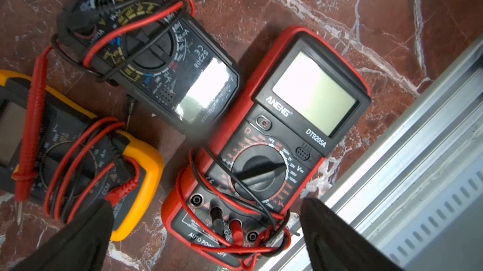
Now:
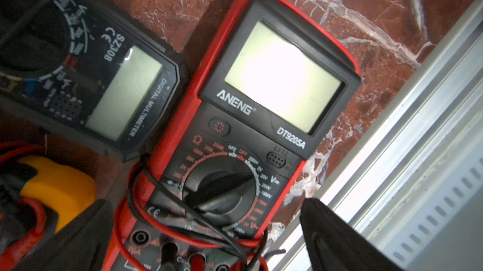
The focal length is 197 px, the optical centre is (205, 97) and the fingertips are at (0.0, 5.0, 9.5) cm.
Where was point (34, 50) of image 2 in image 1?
[154, 56]
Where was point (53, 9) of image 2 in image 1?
[170, 31]
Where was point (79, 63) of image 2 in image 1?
[178, 67]
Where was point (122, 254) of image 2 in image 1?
[183, 209]
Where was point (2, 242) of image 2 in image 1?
[106, 186]
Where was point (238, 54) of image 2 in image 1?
[284, 72]
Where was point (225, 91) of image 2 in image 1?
[272, 98]
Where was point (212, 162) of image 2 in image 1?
[256, 148]
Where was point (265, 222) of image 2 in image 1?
[289, 202]
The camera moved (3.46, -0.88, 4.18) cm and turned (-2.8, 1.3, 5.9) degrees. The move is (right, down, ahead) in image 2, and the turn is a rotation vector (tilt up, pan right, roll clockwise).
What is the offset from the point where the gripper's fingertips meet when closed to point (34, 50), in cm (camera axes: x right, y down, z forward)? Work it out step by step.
Same point in image 1: (154, 56)
Lens distortion: small
With the camera's turn undone = (154, 56) rotated by (2.8, -1.3, -5.9) degrees = (144, 51)
Parallax in x = 144 − 34 = 110 px
Pixels from centre = 144 − 205 = -61 px
Depth = (focal length × move right − pixels from centre × move ahead) ÷ parallax = (197 × 3.46 − (-61) × 4.18) ÷ 110 = (681.62 − (-254.98)) ÷ 110 = 936.6 ÷ 110 = 8.5 cm
Right of the camera = (x − centre x) × depth ÷ focal length = (34 − 205) × 8.5 ÷ 197 = -7.4 cm
Down from the camera = (y − centre y) × depth ÷ focal length = (50 − 97) × 8.5 ÷ 197 = -2.0 cm
From the fingertips = (right, down, depth) − fingertips = (-7.4, -2.0, 8.5) − (0.0, 5.0, 9.5) = (-7.4, -7.0, -1.0) cm
Between the fingers? no
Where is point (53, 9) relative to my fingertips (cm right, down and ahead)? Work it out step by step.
Same point in image 1: (170, 31)
Lens distortion: small
With the camera's turn undone = (170, 31) rotated by (2.8, -1.3, -5.9) degrees = (157, 24)
Parallax in x = 157 − 53 = 104 px
Pixels from centre = 157 − 205 = -48 px
Depth = (focal length × move right − pixels from centre × move ahead) ÷ parallax = (197 × 3.46 − (-48) × 4.18) ÷ 104 = (681.62 − (-200.64)) ÷ 104 = 882.26 ÷ 104 = 8.5 cm
Right of the camera ≈ -6.6 cm
Down from the camera ≈ -3.6 cm
From the fingertips = (right, down, depth) − fingertips = (-6.6, -3.6, 8.5) − (0.0, 5.0, 9.5) = (-6.6, -8.6, -1.0) cm
Between the fingers? no
